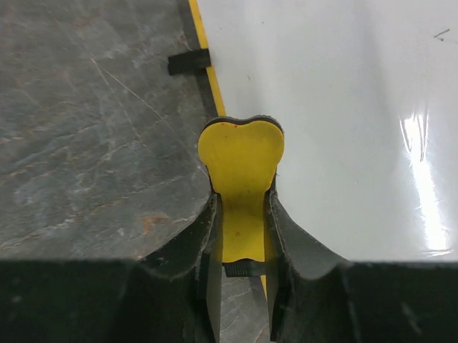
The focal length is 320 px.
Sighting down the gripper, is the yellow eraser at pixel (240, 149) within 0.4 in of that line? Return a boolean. False
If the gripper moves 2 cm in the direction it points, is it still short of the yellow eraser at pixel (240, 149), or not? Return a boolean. False
